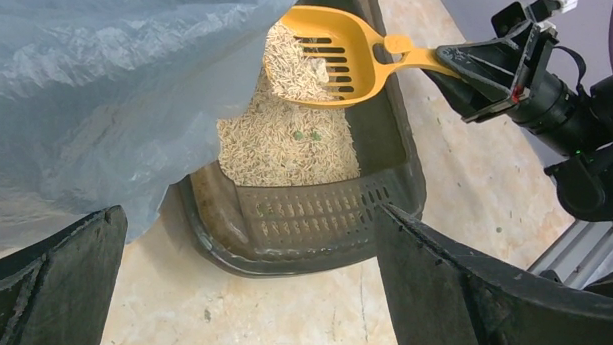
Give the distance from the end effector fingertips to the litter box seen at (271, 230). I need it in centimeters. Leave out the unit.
19.9
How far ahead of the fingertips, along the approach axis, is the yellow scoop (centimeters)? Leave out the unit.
27.4
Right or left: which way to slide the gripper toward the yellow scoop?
right
